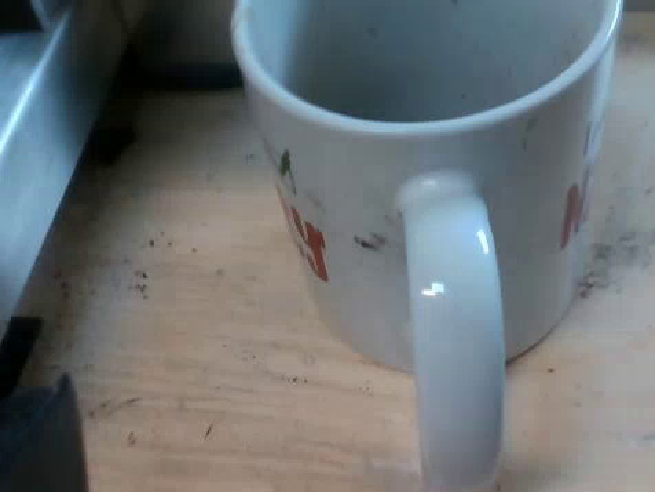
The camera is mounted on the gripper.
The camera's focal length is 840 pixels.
[request] I need to know which is nearer the camera, the spot at pixel [302, 32] or the mug near [363, 190]. Reply in plain English.
[reply] Closer: the mug near [363, 190]
[request] I need to know which is nearer the camera, the spot at pixel [158, 65] or the spot at pixel [216, 356]. Reply in plain English.
[reply] Closer: the spot at pixel [216, 356]
[request] I need to know which is nearer the camera, the loop handle near [453, 342] or the spot at pixel [491, 98]. Reply in plain English.
[reply] Closer: the loop handle near [453, 342]
[request] Can you tell how far the spot at pixel [267, 197] is from the camera? (Unit: m) Reply in plain English.
[reply] Approximately 0.285 m.
[request] From the camera, how far is the spot at pixel [110, 317]? (Unit: m) Reply in plain English.
[reply] I'd say 0.263 m.
[request] Estimate, in the real 3D scene, the distance from the loop handle near [453, 342] to the mug near [363, 190]. (Unit: m) Reply in plain English.
[reply] approx 0.040 m
